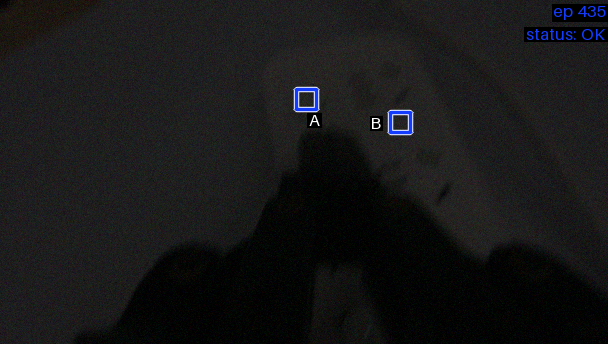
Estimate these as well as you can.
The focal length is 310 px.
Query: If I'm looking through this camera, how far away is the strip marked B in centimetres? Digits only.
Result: 12.1
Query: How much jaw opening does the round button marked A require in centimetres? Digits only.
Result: 1.5
